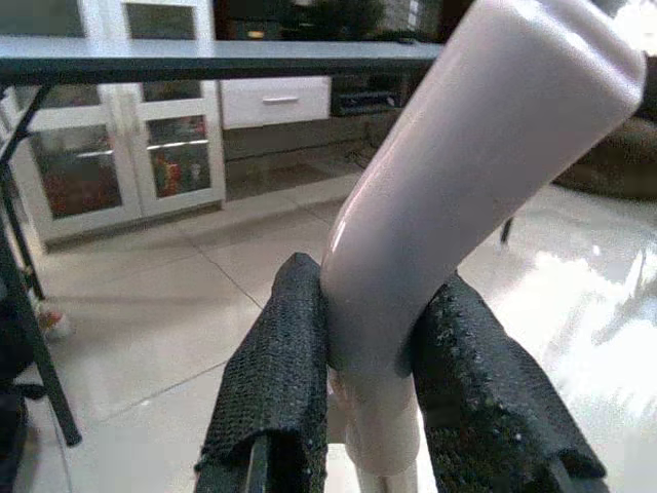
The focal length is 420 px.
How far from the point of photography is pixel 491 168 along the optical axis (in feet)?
0.200

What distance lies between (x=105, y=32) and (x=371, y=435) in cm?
149.0

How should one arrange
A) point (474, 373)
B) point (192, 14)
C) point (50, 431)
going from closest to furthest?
point (474, 373), point (50, 431), point (192, 14)

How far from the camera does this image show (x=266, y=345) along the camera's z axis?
62mm

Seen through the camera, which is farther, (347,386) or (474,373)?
(347,386)

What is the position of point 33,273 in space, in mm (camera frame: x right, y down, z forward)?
(-784, 91, 1085)

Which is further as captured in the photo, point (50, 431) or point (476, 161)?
point (50, 431)

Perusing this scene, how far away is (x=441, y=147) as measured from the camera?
6.3cm

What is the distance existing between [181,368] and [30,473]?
29.7 cm

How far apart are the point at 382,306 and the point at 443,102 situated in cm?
3.5

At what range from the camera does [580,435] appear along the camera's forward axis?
0.188 feet

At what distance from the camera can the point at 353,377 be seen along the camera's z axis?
0.086 meters

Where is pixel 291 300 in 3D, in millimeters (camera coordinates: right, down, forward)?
(-7, 11, 72)

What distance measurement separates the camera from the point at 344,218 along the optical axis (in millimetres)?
76

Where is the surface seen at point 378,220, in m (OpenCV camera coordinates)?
(0.008, -0.003, 0.069)

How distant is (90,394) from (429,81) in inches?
39.18

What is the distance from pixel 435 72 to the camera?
6.4cm

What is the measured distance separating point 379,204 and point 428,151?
0.012m

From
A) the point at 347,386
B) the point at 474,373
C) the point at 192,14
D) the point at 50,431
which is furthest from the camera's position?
the point at 192,14

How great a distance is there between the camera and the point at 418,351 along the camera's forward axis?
7.7 cm

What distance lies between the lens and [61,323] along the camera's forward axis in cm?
98.4

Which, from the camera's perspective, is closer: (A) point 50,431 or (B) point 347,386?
(B) point 347,386
